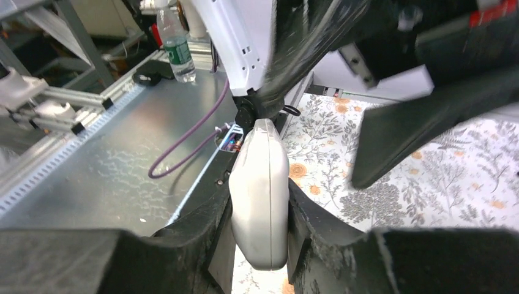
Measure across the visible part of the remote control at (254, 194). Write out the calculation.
Actual size ≈ 2.0 cm
Opposite edges: (230, 194), (289, 194)
Size in pixels = 289 − 230 = 59 px
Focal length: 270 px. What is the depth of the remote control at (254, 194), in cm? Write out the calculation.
Distance = focal length × actual size / size in pixels = 270 × 2.0 / 59 = 9.2 cm
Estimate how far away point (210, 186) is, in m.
0.514
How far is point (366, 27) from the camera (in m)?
0.168
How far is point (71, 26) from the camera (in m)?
1.905
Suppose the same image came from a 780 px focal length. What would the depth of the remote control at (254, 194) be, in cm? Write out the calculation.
Distance = focal length × actual size / size in pixels = 780 × 2.0 / 59 = 26.4 cm
